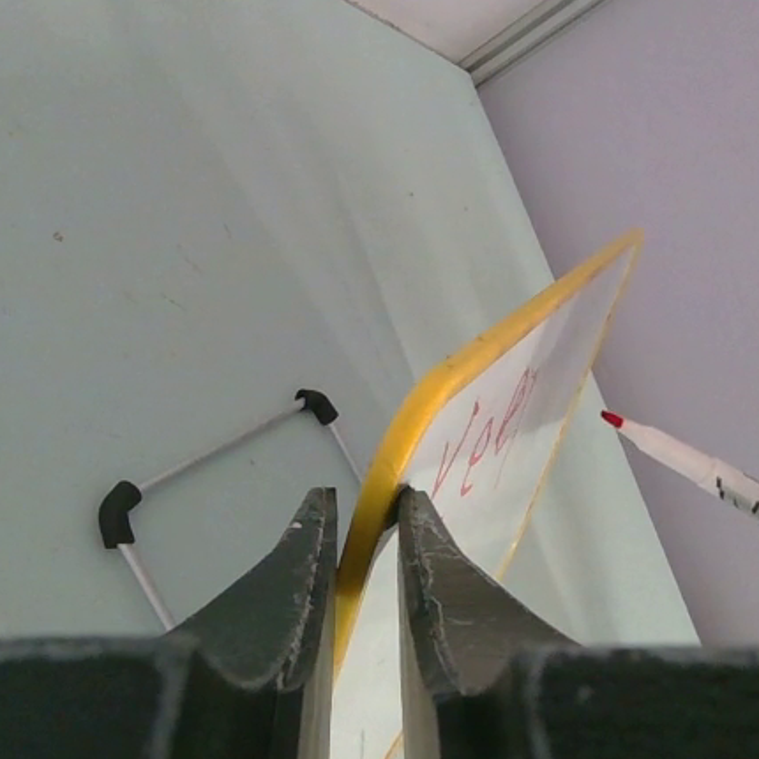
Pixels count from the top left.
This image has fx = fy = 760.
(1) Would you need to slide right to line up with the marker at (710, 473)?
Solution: Yep.
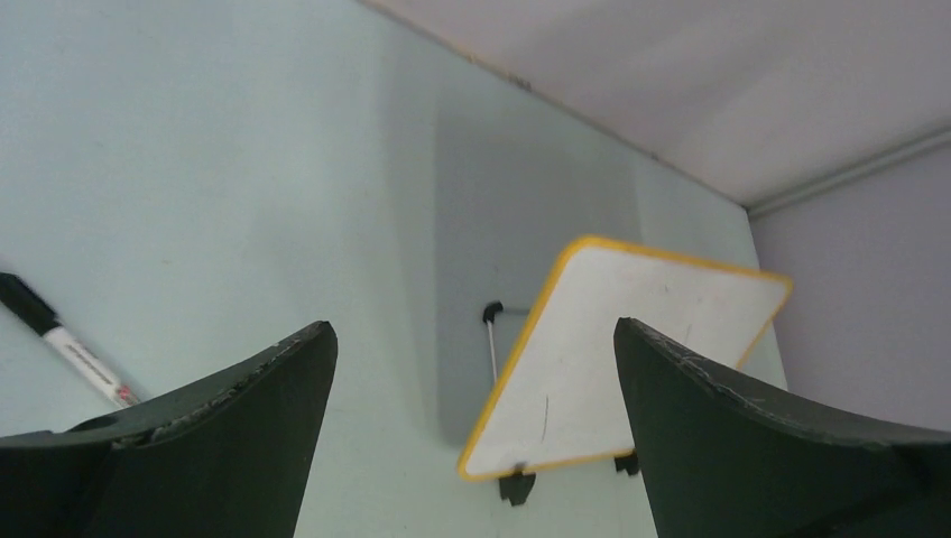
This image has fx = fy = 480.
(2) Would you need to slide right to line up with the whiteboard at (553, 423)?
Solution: Yep.
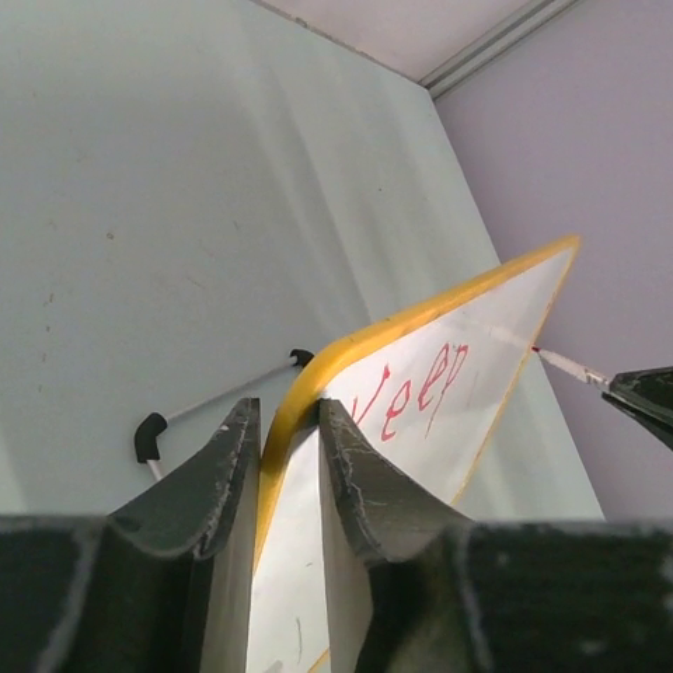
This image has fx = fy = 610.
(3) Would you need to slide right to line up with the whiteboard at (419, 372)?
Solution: Yep.
